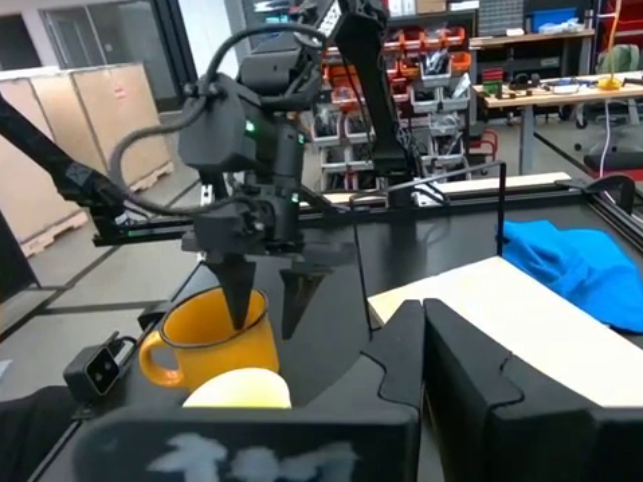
The sideways correction needed to align the end effector with the yellow mug at (216, 348) is 17.1 cm left.
Along the camera's viewing axis, the yellow mug at (216, 348) is 42.1 cm out.
